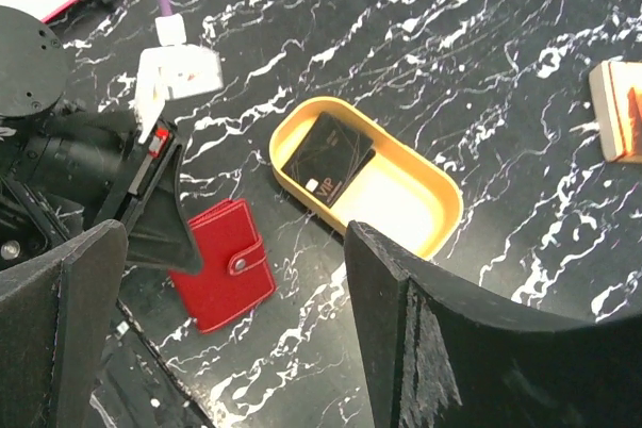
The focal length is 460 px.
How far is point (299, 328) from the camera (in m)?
0.436
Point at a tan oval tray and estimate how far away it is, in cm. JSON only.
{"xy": [400, 196], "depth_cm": 46.7}
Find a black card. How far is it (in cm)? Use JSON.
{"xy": [332, 155], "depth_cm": 46.3}
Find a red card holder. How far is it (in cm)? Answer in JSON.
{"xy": [231, 284], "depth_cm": 39.4}
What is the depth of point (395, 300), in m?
0.096
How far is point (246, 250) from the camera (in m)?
0.386
